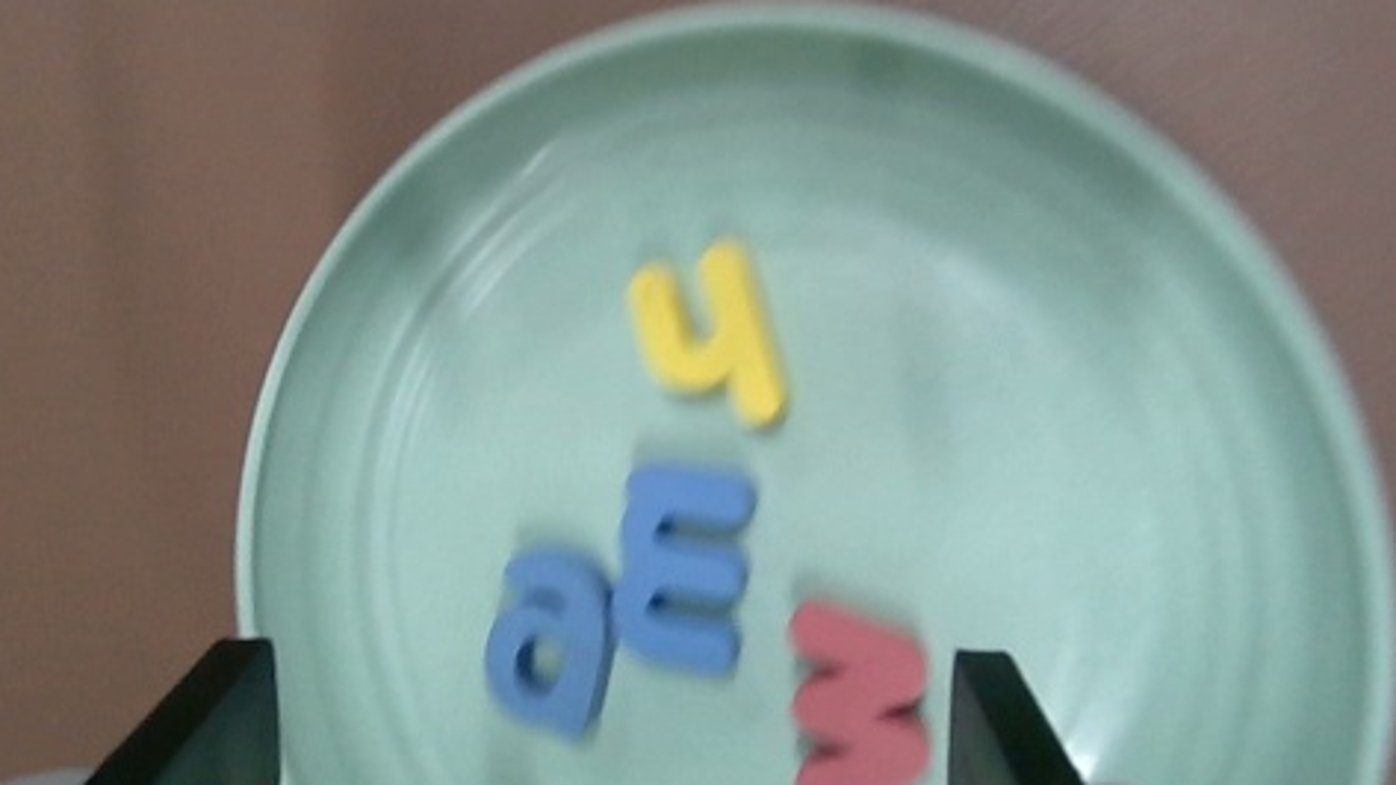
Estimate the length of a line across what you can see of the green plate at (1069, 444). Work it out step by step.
Physical size ≈ 19.6 cm
Opposite edges: (246, 483), (1376, 483)
Apparent size = 1376 − 246 = 1130 px
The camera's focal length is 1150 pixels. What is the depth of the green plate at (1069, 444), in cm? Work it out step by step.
Distance = focal length × physical size / apparent size = 1150 × 19.6 / 1130 = 19.9 cm
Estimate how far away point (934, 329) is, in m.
0.21
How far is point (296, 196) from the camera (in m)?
0.26
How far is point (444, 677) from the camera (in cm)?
23.0
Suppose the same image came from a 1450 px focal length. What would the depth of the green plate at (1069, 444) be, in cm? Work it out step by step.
Distance = focal length × physical size / apparent size = 1450 × 19.6 / 1130 = 25.2 cm
